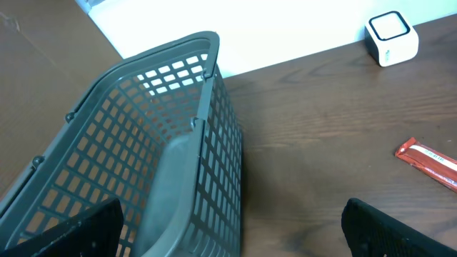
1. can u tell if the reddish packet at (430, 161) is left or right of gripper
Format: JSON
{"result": "right"}
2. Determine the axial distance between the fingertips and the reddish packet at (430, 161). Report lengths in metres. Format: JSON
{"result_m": 0.254}
